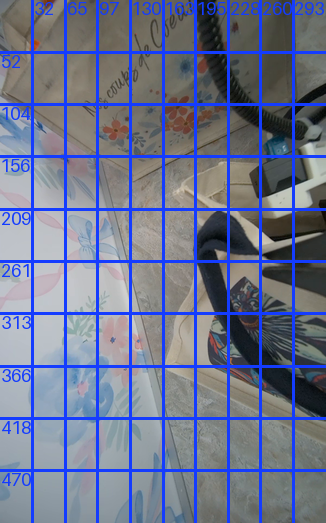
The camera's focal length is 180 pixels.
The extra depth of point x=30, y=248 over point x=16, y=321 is 6 cm.
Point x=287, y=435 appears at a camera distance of 28 cm.
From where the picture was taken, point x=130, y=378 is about 40 cm away.
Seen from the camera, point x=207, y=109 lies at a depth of 30 cm.
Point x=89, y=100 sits 26 cm from the camera.
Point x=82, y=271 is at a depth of 41 cm.
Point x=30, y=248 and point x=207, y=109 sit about 38 cm from each other.
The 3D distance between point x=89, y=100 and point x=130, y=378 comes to 50 cm.
